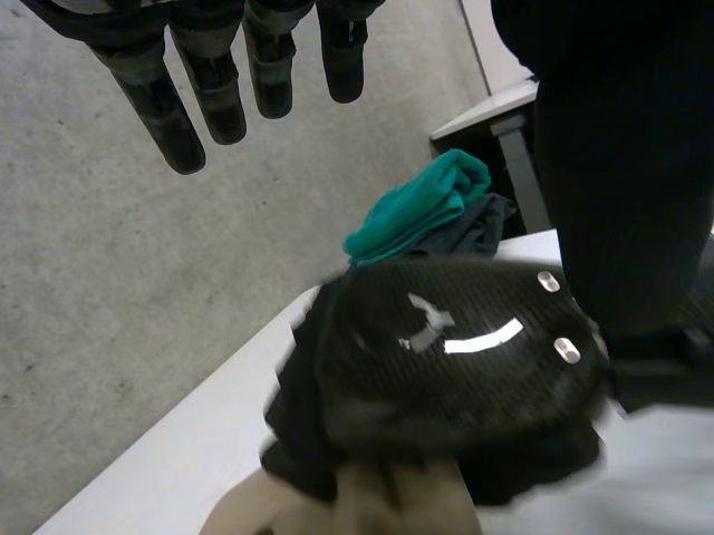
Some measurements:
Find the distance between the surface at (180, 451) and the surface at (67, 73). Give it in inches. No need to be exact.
22 inches
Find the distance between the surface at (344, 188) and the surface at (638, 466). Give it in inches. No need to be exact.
39 inches
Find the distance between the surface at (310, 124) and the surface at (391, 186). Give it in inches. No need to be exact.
15 inches
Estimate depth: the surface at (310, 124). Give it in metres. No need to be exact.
1.10 metres
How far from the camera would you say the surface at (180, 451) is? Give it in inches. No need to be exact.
21 inches
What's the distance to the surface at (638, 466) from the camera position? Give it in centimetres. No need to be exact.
27 centimetres
